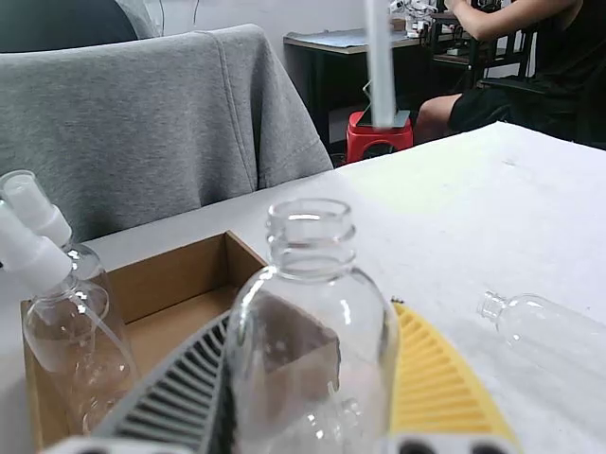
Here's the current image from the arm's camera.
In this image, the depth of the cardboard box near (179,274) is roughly 39.6 cm.
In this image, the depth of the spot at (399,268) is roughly 44.5 cm.
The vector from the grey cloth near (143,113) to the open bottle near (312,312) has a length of 44.9 cm.
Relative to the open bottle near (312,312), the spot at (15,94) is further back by 31.5 cm.
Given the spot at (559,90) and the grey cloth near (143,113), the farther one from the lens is the spot at (559,90).
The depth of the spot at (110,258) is 48.6 cm.
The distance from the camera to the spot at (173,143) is 51.4 cm.
